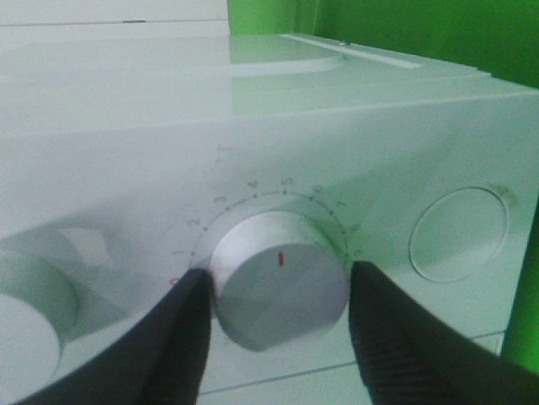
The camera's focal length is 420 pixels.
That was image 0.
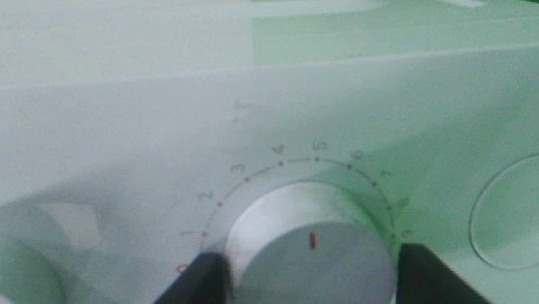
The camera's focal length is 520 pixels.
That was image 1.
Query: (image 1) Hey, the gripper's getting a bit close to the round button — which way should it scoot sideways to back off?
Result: Left.
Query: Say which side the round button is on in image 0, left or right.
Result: Right.
